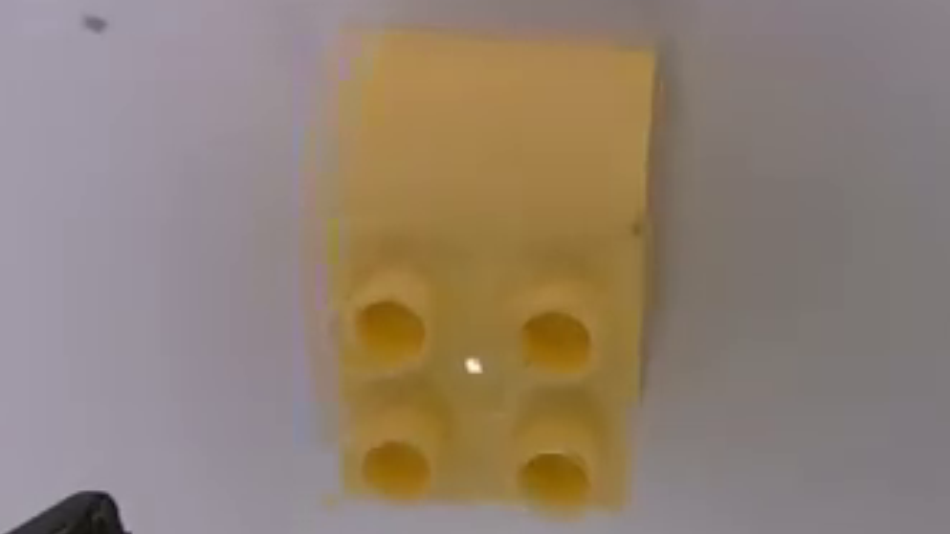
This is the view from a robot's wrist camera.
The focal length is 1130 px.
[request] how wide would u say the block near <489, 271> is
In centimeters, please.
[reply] About 3.2 centimeters
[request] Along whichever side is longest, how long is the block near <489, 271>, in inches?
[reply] About 1.9 inches
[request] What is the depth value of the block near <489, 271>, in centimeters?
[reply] About 10.8 centimeters
